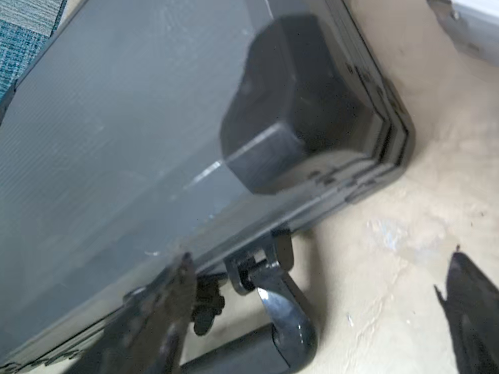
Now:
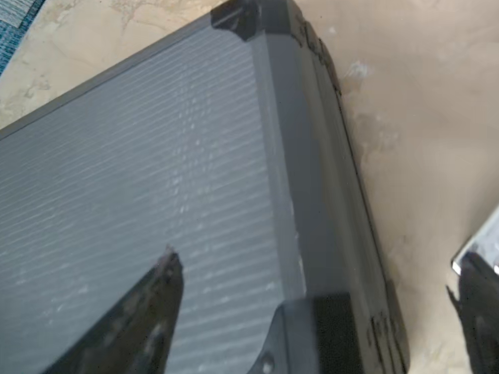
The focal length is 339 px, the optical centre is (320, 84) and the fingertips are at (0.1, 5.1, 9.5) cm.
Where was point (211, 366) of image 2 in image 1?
[203, 116]
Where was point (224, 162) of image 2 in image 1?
out of view
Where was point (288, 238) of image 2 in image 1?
out of view
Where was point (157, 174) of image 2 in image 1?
[148, 20]
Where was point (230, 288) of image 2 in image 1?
[212, 54]
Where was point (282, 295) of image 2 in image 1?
[253, 33]
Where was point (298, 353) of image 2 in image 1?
[271, 61]
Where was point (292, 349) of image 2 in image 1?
[265, 61]
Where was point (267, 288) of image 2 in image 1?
[241, 35]
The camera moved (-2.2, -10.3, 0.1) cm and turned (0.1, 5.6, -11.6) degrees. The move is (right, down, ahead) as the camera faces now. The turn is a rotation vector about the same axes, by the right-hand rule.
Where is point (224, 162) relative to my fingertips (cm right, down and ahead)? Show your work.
In image 1: out of view, so can't triangulate
Depth by eye ≈ 17.4 cm
Right of the camera ≈ -4.9 cm
Down from the camera ≈ 3.8 cm
From the fingertips = (right, down, depth) - fingertips = (-4.9, 3.8, 17.4) - (0.1, 5.1, 9.5) = (-5.0, -1.3, 7.9) cm
Between the fingers? no
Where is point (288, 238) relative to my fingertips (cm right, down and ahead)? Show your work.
In image 1: out of view, so can't triangulate
Depth by eye ≈ 14.5 cm
Right of the camera ≈ -1.4 cm
Down from the camera ≈ 6.2 cm
From the fingertips = (right, down, depth) - fingertips = (-1.4, 6.2, 14.5) - (0.1, 5.1, 9.5) = (-1.5, 1.1, 5.0) cm
Between the fingers? no
